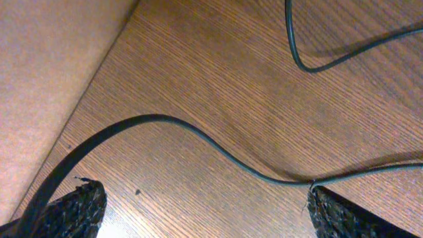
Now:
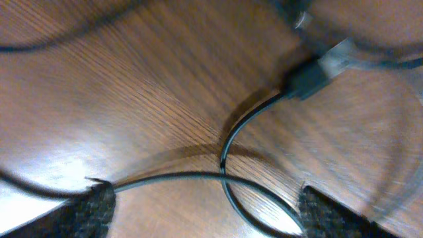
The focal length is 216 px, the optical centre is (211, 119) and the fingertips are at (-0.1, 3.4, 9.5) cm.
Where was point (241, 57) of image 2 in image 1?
out of view
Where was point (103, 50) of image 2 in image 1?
[347, 74]
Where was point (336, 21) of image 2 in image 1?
out of view
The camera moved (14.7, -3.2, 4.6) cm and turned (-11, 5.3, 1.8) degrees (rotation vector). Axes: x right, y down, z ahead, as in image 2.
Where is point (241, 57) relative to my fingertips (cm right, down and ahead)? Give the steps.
Same point in image 1: out of view, so can't triangulate
Estimated depth ≈ 10.9 cm
Right of the camera = (x − centre x) × depth / focal length = (241 − 211) × 10.9 / 216 = 1.5 cm
Down from the camera = (y − centre y) × depth / focal length = (57 − 119) × 10.9 / 216 = -3.1 cm
Offset = (right, down, depth) − fingertips = (1.5, -3.1, 10.9) − (-0.1, 3.4, 9.5) = (1.6, -6.5, 1.4) cm
Between the fingers? no
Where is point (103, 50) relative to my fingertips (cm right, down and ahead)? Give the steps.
Same point in image 1: (347, 74)
Lens distortion: small
Without the rotation = (347, 74) rotated by (11, -5.3, -1.8) degrees = (326, 28)
Disparity in x = 326 − 103 = 223 px
Pixels from centre = 326 − 211 = 115 px
Depth = (focal length × move right − pixels from centre × move ahead) / disparity = (216 × 14.7 − 115 × 4.6) / 223 = (3175.2 − 529) / 223 = 2646.2 / 223 = 11.9 cm
Right of the camera ≈ -6.1 cm
Down from the camera ≈ -3.8 cm
Offset = (right, down, depth) − fingertips = (-6.1, -3.8, 11.9) − (-0.1, 3.4, 9.5) = (-6.0, -7.2, 2.4) cm
Between the fingers? no
